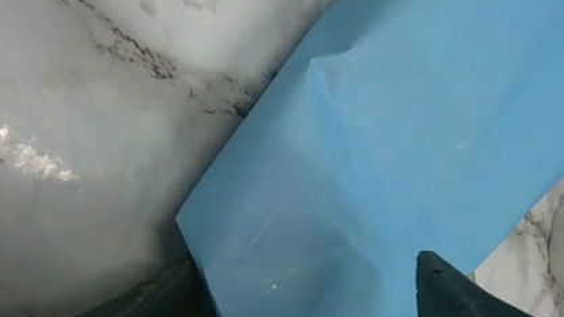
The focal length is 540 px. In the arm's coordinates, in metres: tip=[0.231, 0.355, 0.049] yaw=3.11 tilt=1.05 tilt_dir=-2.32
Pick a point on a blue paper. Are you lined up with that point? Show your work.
Blue paper: at (504, 31)
Going straight down, the gripper lands at: (306, 265)
Gap right in the image ~ 0.083 m
Gap up in the image ~ 0.070 m
Image right, in the arm's axes = (cos(yaw), sin(yaw)) = (cos(3.11), sin(3.11)) = (-1.000, 0.032)
Image up, in the arm's axes = (-sin(yaw), cos(yaw)) = (-0.032, -1.000)
Move = gap right * image right + gap up * image up = 0.083 * (-1.000, 0.032) + 0.070 * (-0.032, -1.000) = (-0.085, -0.067) m
Goal = tip + move = (0.231, 0.355) + (-0.085, -0.067) = (0.146, 0.288) m
Length of the move = sqrt((-0.085)**2 + (-0.067)**2) = 0.108 m
Lined up (within 0.02 m)? 0.108 >= 0.02, so no
